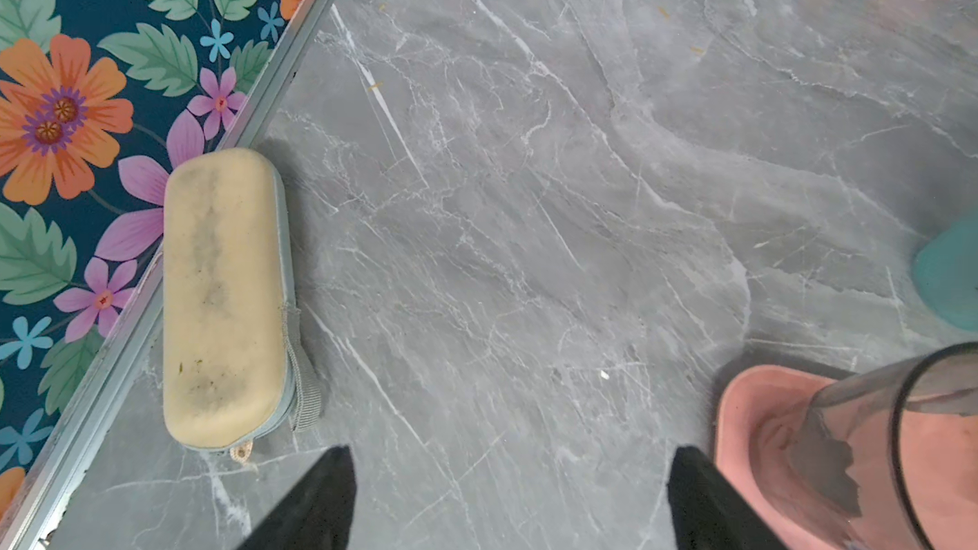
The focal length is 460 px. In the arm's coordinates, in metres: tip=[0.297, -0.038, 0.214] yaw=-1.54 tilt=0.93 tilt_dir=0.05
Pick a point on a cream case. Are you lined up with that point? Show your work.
Cream case: pixel (223, 294)
Spot straight below the gripper: (520, 468)
Offset right in the image ≈ -0.176 m
Offset up in the image ≈ 0.089 m
Image right, in the arm's axes = (cos(yaw), sin(yaw)) = (cos(-1.54), sin(-1.54)) = (0.031, -1.000)
Image up, in the arm's axes = (-sin(yaw), cos(yaw)) = (1.000, 0.031)
Move = offset right · image right + offset up · image up = -0.176 · (0.031, -1.000) + 0.089 · (1.000, 0.031) = (0.084, 0.179) m
Target = tip + move = (0.297, -0.038) + (0.084, 0.179) = (0.381, 0.141) m
Length of the move = √(0.084² + 0.179²) = 0.198 m
Lined up (within 0.02 m)? 0.198 ≥ 0.02, so no
